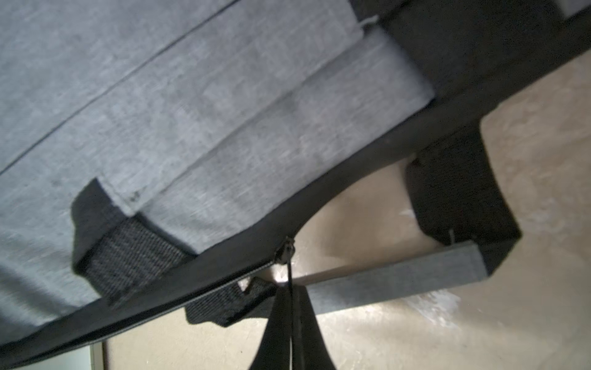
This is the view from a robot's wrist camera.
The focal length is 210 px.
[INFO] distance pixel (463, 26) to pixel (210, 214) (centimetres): 10.7
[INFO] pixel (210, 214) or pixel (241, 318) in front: pixel (210, 214)
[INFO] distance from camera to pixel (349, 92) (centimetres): 7.3
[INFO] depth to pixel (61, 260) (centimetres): 8.9
